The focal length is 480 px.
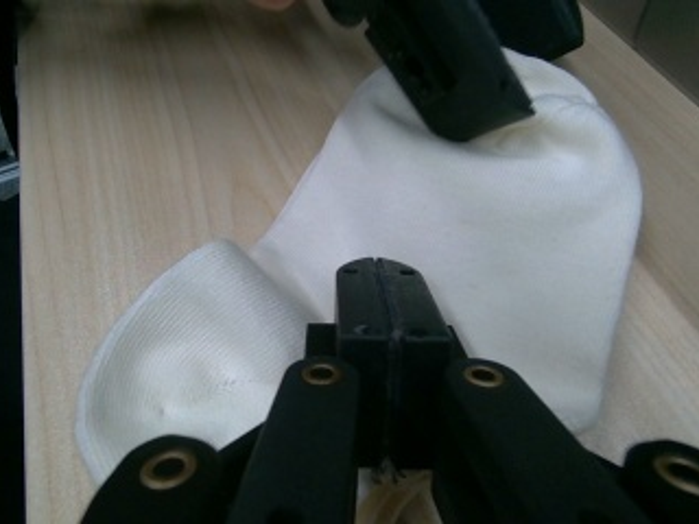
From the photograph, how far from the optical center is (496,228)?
0.100 meters

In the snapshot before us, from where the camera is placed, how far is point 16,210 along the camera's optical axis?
228 mm

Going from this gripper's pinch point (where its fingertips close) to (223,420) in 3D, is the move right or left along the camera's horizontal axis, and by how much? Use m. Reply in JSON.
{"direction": "left", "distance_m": 0.027}

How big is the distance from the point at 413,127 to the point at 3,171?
0.998m

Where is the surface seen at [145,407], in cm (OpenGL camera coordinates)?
(-3.9, -2.8, -8.8)

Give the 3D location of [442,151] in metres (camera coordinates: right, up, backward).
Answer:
(0.022, 0.026, -0.112)

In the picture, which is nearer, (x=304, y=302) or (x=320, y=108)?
(x=304, y=302)

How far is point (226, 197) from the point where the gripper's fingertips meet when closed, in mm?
56

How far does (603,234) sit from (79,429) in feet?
0.372

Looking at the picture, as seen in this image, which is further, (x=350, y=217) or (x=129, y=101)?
(x=129, y=101)

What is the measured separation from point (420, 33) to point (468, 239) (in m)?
0.048

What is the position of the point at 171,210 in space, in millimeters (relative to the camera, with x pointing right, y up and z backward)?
(-54, 15, -140)

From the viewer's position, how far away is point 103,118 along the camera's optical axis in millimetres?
164

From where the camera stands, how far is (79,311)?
126 mm

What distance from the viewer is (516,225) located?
3.91 inches

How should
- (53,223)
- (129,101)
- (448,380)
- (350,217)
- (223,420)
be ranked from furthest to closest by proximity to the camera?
(129,101), (53,223), (350,217), (223,420), (448,380)

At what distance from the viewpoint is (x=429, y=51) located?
11.0 centimetres

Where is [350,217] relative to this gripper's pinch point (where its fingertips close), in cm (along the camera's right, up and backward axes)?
(-0.3, 1.7, -0.2)

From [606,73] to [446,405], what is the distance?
0.436 feet

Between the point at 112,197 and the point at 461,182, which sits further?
the point at 112,197

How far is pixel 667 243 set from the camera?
121 mm

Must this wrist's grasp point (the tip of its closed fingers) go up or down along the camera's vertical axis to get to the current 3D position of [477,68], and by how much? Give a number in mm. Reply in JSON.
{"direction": "up", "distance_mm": 47}

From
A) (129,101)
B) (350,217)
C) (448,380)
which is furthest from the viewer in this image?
(129,101)

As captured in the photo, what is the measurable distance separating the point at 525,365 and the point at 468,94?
5.7cm

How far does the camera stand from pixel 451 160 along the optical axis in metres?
0.109

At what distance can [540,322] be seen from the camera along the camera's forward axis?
3.67 inches
